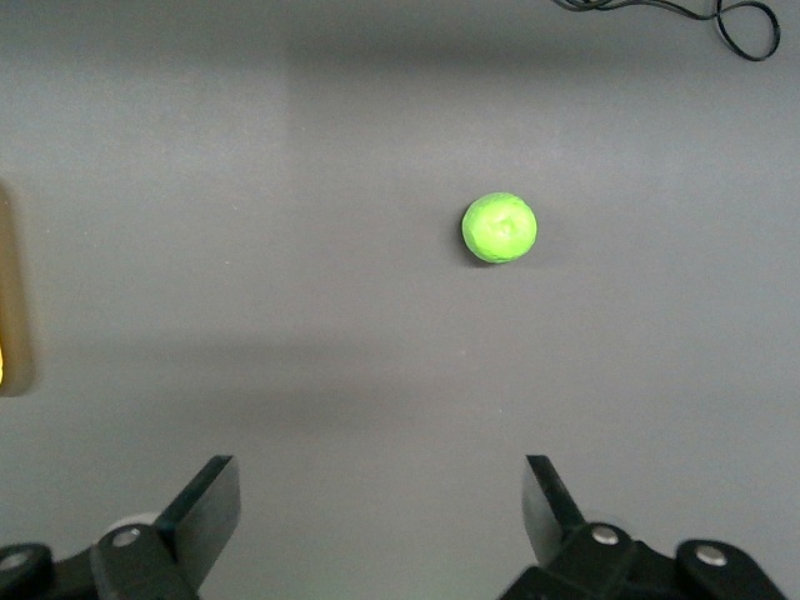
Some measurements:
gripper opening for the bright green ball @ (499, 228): 7.2 cm.
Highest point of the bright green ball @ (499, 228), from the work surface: 7.3 cm.
